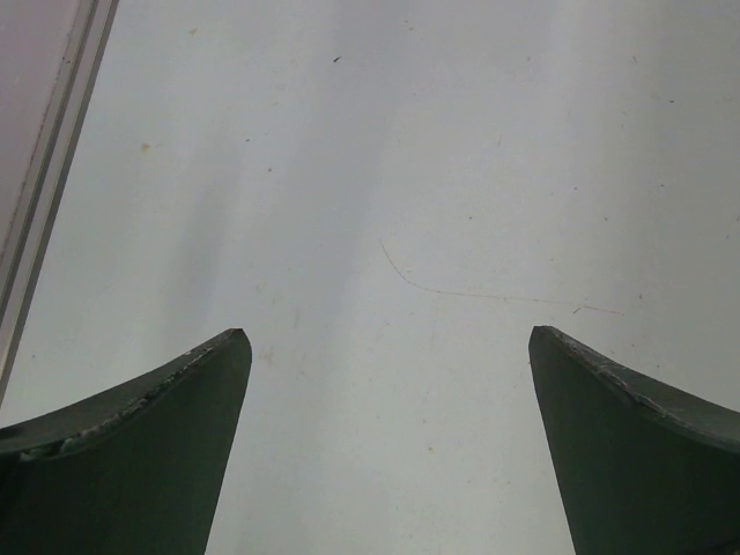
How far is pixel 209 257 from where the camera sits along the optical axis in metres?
0.346

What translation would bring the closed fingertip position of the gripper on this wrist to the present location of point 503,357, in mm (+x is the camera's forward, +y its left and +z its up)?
(174, -82, -34)

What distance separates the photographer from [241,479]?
1.066 ft

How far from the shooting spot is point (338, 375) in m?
0.329

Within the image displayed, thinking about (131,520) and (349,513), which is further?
(349,513)

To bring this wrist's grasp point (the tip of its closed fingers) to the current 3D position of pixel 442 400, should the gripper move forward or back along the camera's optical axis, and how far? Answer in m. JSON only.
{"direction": "forward", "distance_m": 0.173}

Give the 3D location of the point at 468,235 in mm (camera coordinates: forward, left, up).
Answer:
(336, -68, 29)

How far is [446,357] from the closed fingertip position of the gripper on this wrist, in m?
0.185

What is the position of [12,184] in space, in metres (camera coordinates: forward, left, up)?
(0.400, 0.280, 0.073)

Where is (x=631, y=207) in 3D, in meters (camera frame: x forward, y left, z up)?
(0.330, -0.179, 0.048)

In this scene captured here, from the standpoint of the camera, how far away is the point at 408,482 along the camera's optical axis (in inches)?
12.48

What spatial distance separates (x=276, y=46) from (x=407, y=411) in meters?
0.274

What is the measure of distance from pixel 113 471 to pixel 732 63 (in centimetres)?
43.6

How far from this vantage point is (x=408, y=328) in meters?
0.330

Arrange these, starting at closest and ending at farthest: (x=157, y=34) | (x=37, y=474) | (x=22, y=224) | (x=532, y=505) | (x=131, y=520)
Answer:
(x=37, y=474) < (x=131, y=520) < (x=532, y=505) < (x=157, y=34) < (x=22, y=224)

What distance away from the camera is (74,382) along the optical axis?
0.342 meters

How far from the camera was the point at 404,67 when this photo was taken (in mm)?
355

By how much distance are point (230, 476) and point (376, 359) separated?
0.397ft

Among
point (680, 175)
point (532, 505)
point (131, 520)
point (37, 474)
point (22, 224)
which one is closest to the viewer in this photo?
point (37, 474)

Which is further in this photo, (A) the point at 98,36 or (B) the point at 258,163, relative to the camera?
(A) the point at 98,36

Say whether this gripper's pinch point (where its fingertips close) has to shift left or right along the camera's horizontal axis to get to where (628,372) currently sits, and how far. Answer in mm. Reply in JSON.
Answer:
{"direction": "right", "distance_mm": 49}

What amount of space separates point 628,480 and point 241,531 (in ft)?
0.971

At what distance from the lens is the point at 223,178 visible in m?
0.353

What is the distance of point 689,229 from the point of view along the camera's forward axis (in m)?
0.326

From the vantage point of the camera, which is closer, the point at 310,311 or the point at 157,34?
the point at 310,311

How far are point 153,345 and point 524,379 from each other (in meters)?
0.249

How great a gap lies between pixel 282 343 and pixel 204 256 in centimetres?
8.2
